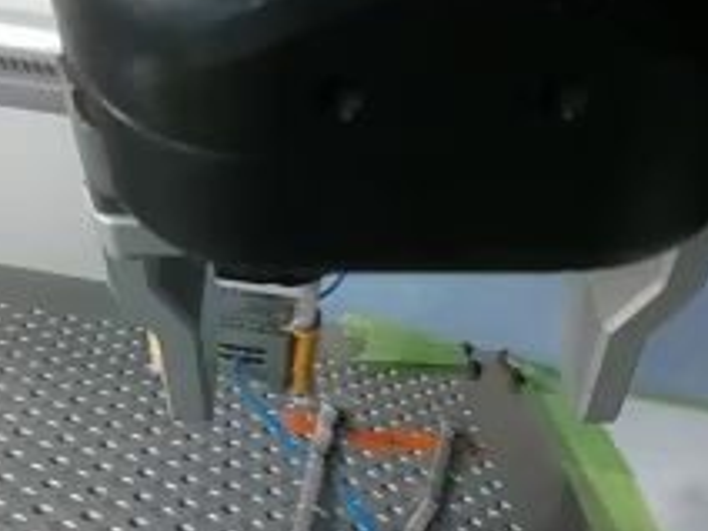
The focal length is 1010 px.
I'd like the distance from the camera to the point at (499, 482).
0.532m.
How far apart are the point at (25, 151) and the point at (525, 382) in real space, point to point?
0.617m.
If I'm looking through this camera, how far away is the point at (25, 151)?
1.044m.
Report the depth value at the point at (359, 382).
0.608m.
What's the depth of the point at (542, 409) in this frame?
0.636m.
